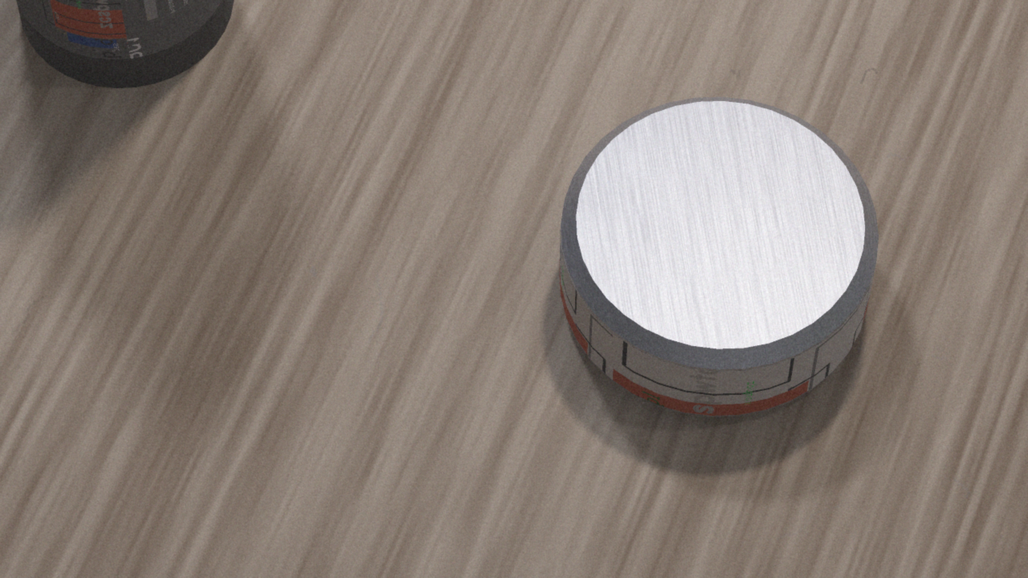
camera to the can distance pls
1. 0.844 meters
2. 1.626 meters

1

I'm wondering whether the can is less wide than 0.1 meters.
1. Yes
2. No

1

